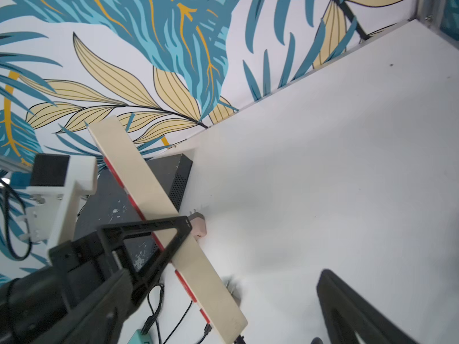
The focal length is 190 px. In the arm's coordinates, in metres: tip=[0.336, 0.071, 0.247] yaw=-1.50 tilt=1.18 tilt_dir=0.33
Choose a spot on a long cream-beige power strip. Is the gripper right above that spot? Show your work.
Long cream-beige power strip: pixel (199, 278)
Where the gripper would land: (317, 309)
Gap right in the picture ≈ -0.078 m
Gap up in the picture ≈ 0.018 m
Picture right, in the arm's axes = (cos(yaw), sin(yaw)) = (cos(-1.50), sin(-1.50)) = (0.071, -0.997)
Picture up, in the arm's axes = (-sin(yaw), cos(yaw)) = (0.997, 0.071)
Move = gap right × picture right + gap up × picture up = -0.078 × (0.071, -0.997) + 0.018 × (0.997, 0.071) = (0.012, 0.079) m
Target = tip + move = (0.336, 0.071) + (0.012, 0.079) = (0.348, 0.150) m
Distance to move = √(0.012² + 0.079²) = 0.080 m
Lined up (within 0.02 m)? 0.080 ≥ 0.02, so no
